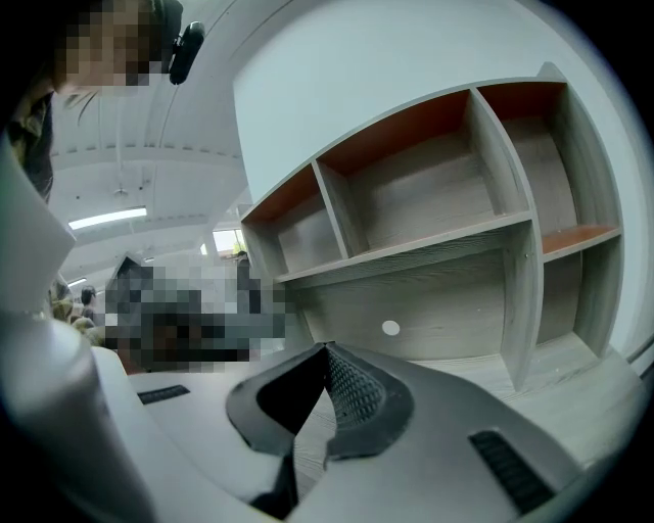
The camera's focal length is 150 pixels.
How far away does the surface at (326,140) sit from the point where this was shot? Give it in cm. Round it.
37cm from the camera.
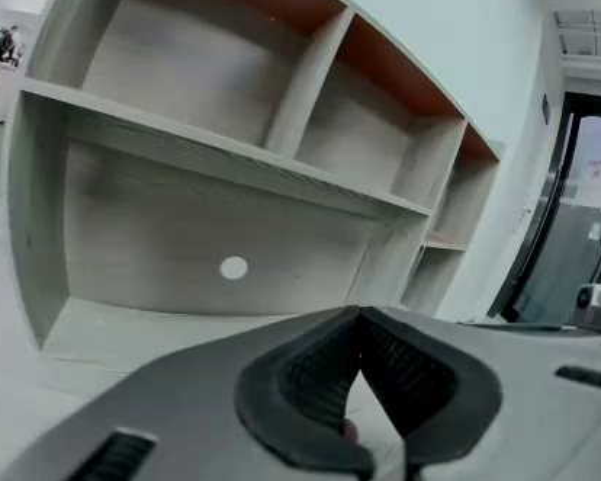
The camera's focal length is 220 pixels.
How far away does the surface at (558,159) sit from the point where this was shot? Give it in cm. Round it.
102cm from the camera.
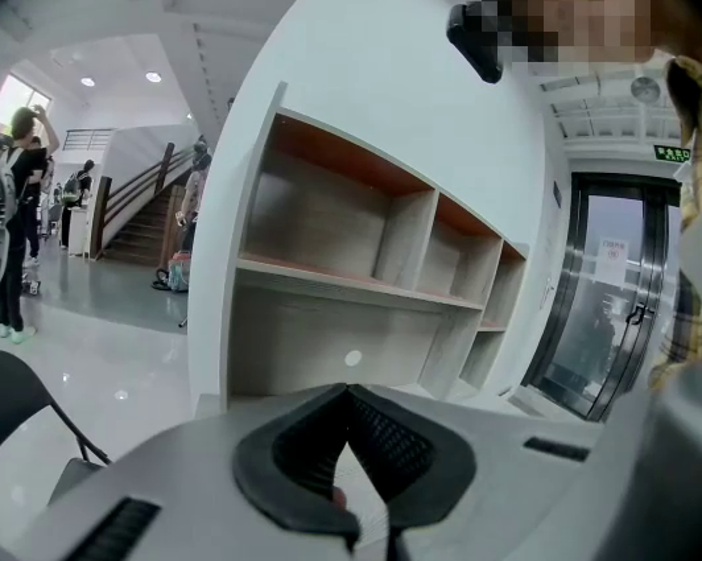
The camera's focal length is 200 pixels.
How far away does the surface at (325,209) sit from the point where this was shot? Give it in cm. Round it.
41cm from the camera.
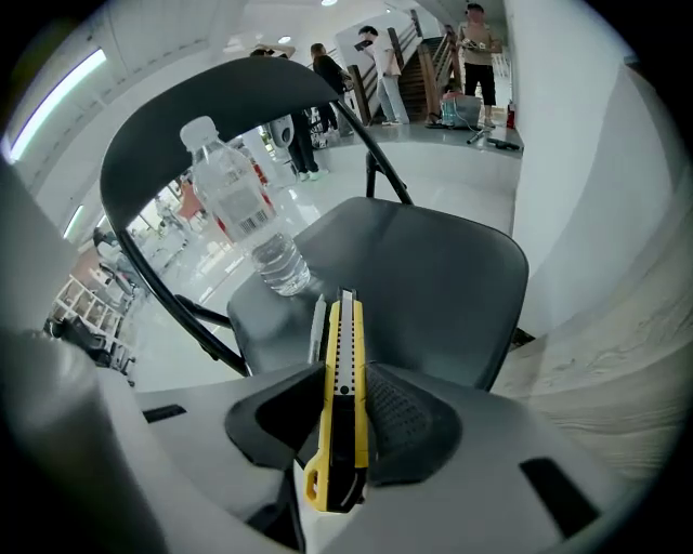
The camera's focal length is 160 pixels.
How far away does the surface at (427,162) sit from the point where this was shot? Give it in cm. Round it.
107cm from the camera.
